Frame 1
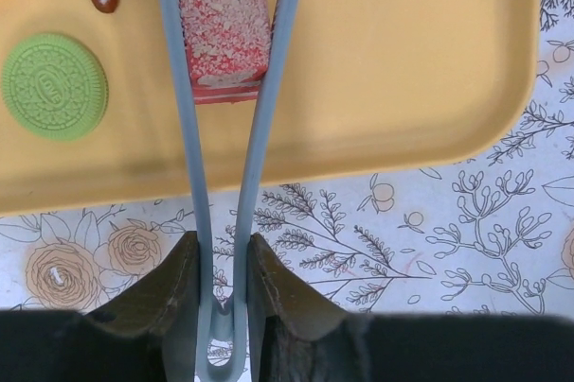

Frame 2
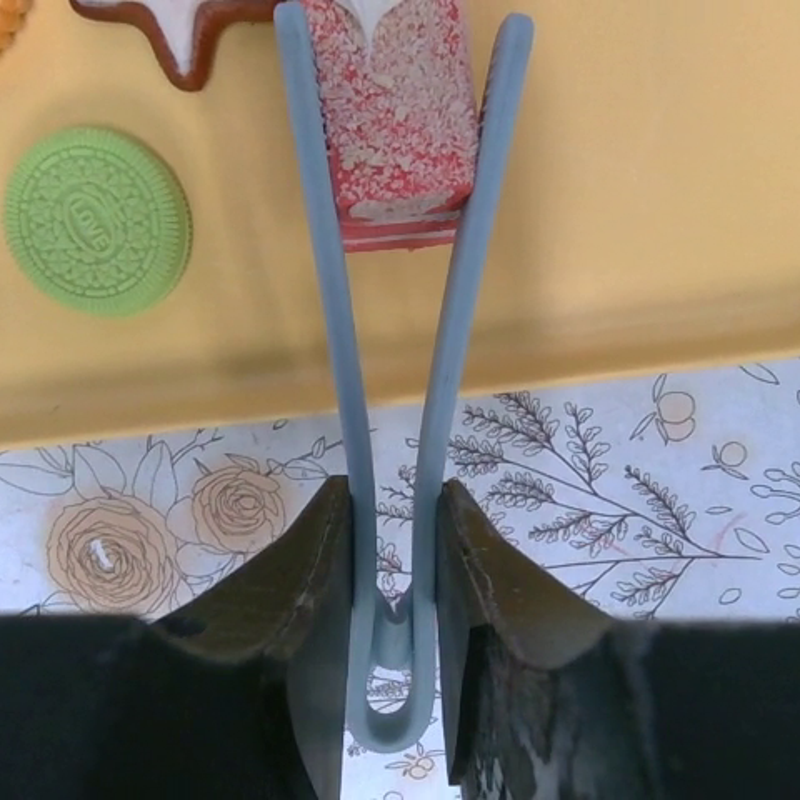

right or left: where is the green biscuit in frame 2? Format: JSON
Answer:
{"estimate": "left"}
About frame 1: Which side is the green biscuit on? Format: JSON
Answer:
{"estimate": "left"}
